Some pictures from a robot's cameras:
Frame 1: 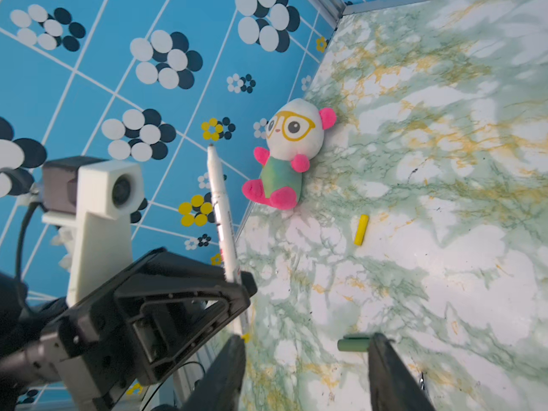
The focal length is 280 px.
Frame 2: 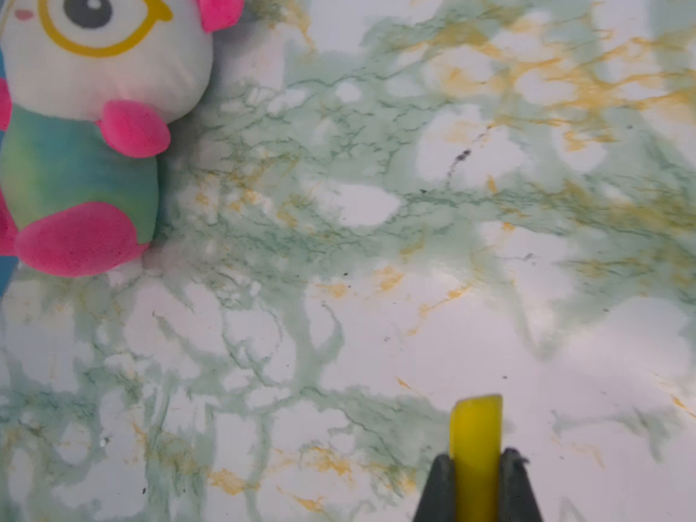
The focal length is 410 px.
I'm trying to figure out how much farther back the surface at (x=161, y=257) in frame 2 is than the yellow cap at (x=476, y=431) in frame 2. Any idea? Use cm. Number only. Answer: 22.5
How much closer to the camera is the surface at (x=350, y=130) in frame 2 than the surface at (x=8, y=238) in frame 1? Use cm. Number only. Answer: 28.9
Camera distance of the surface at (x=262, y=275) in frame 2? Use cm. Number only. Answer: 26.4
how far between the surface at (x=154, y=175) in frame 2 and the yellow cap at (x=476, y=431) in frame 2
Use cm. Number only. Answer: 27.8
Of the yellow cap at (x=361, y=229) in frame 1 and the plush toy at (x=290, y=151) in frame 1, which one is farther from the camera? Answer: plush toy
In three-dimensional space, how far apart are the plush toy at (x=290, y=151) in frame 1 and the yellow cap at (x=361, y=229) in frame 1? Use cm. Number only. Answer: 17.6
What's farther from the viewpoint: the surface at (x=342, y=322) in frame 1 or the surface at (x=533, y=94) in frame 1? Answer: surface at (x=342, y=322) in frame 1
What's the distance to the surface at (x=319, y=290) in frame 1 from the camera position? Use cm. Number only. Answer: 43.0
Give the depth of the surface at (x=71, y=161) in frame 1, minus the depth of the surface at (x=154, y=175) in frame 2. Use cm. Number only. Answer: -11.4
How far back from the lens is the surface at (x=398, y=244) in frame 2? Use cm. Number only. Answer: 21.4
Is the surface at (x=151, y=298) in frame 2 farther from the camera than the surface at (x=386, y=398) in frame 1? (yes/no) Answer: yes
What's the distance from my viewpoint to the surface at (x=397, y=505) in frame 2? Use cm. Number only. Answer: 19.9
